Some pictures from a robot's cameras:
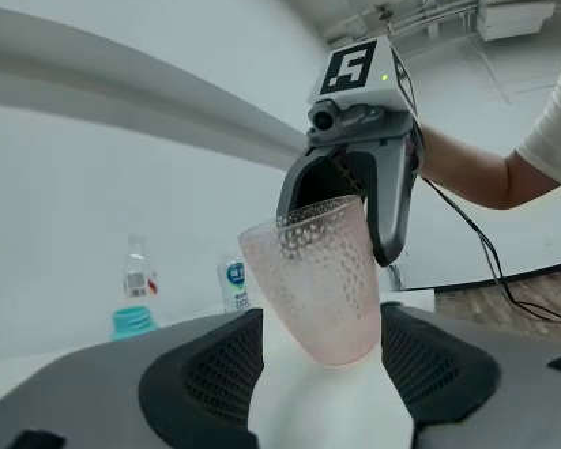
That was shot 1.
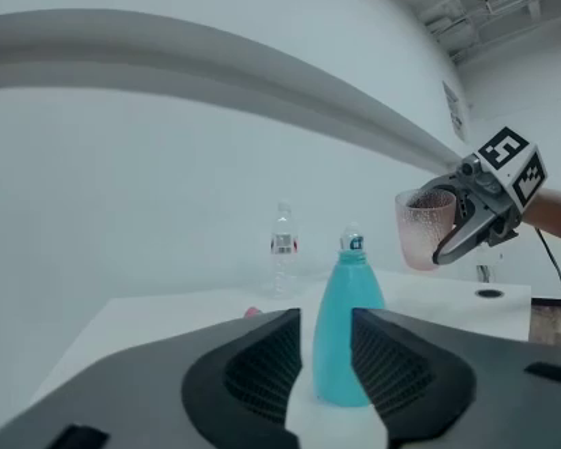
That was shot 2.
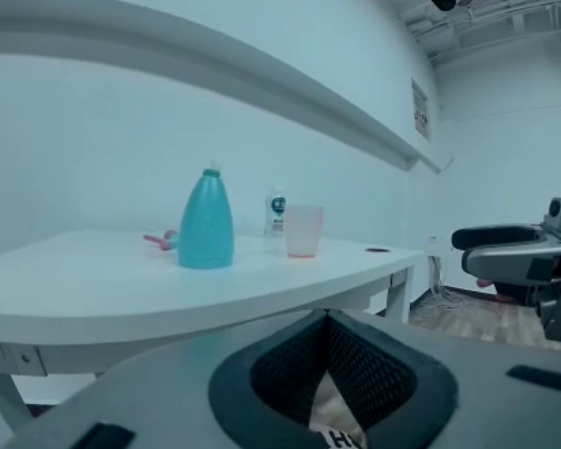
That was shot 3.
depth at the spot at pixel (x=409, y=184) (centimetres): 166
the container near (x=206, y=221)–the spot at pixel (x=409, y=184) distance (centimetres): 192
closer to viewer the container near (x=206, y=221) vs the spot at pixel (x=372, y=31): container near (x=206, y=221)
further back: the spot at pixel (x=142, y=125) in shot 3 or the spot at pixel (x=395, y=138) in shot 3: spot at pixel (x=395, y=138) in shot 3
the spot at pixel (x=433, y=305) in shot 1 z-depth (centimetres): 31
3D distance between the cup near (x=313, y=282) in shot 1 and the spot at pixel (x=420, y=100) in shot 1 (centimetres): 283
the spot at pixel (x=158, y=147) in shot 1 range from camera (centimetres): 62
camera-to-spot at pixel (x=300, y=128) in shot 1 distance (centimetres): 101
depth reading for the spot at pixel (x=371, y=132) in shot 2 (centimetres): 93
